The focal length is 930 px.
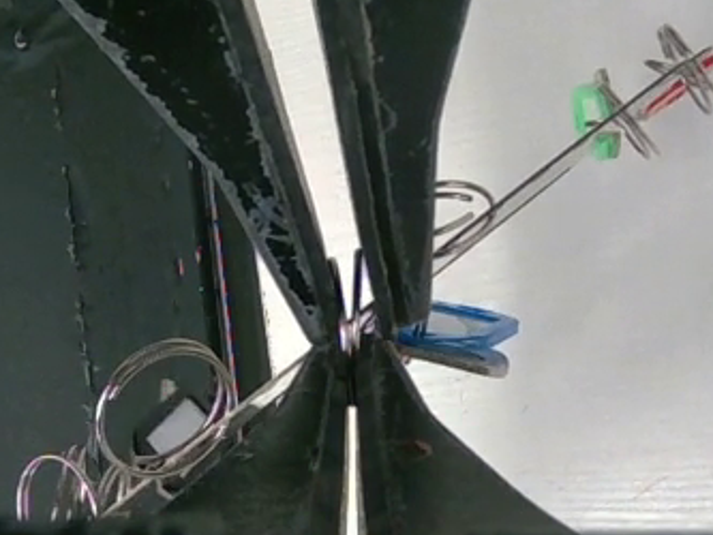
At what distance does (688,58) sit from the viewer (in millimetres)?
344

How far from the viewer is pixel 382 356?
131mm

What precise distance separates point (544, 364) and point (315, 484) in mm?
286

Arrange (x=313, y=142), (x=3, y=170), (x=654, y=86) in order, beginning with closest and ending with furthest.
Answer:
(x=654, y=86) → (x=313, y=142) → (x=3, y=170)

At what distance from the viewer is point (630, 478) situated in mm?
354

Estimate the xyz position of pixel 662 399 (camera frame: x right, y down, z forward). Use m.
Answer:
(0.116, 0.050, 0.350)

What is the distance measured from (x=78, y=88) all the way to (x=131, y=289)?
3.76 inches

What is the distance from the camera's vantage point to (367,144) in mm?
107

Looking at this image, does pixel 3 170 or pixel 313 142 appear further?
pixel 3 170

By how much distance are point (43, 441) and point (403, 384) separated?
351mm

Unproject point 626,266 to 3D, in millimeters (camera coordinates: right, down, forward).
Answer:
(103, -1, 352)

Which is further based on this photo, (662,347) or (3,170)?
(3,170)

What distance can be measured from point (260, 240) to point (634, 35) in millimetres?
273

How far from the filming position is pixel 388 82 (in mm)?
100

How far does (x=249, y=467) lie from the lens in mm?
92

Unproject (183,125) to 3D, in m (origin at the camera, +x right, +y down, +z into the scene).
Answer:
(-0.019, -0.015, 0.100)

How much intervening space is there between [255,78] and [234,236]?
307 mm

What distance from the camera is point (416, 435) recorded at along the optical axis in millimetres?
101

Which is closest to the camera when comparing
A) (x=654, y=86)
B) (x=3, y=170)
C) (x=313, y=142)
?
(x=654, y=86)

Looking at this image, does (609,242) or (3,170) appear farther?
(3,170)

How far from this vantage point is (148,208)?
0.411 m

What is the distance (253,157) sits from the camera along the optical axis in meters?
0.106

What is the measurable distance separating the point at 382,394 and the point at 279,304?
0.283 meters
